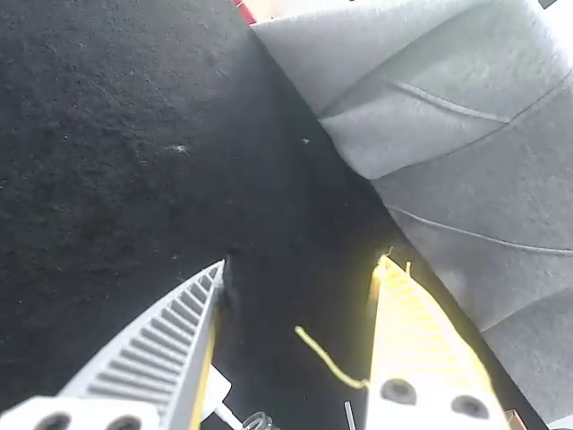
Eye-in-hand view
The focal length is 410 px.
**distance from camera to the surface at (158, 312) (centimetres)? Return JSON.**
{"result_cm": 10.8}

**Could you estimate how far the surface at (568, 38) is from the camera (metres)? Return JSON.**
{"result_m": 0.282}

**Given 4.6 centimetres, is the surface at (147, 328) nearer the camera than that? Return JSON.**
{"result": false}

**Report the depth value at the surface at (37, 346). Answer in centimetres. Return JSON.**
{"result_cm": 17.0}

